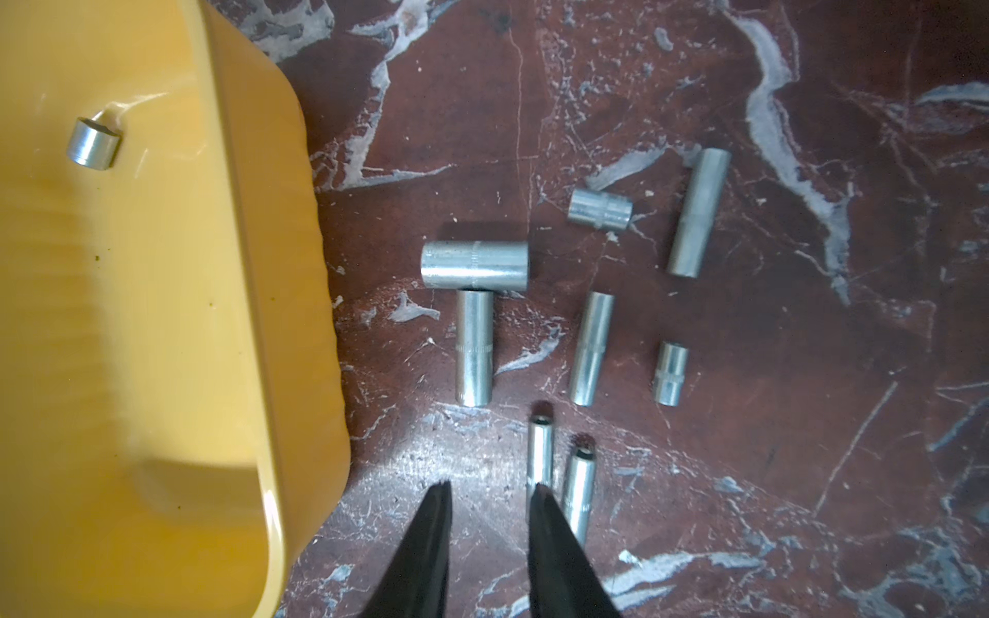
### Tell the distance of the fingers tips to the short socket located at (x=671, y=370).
I estimate 3.7 inches.

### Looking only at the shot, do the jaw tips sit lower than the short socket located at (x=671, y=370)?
Yes.

